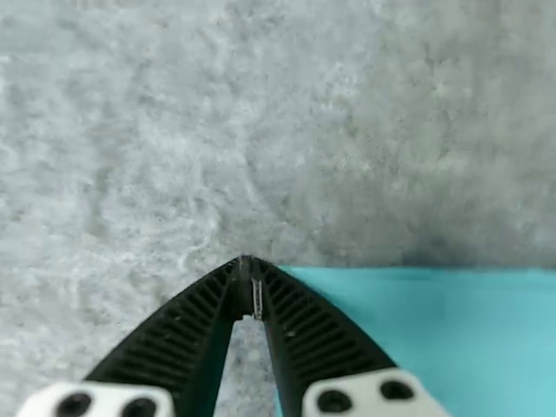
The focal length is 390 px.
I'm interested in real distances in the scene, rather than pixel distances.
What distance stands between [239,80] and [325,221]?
0.049 m

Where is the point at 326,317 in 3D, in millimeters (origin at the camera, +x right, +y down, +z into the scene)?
(14, 28, 98)

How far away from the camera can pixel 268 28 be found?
0.358ft

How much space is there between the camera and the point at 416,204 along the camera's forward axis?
0.121 m

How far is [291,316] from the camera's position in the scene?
0.098 meters

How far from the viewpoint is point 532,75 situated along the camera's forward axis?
114mm

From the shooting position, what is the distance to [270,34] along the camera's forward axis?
0.109 metres

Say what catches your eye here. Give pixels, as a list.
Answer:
- teal shirt (452, 340)

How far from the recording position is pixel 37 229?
11.9 cm

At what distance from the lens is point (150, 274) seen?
0.124m

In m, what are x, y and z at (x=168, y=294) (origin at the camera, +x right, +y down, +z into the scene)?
(-0.031, 0.029, 0.126)

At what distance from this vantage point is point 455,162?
11.9cm

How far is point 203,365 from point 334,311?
3.4 centimetres

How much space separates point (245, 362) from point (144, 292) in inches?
1.60

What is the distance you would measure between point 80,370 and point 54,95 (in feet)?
0.289
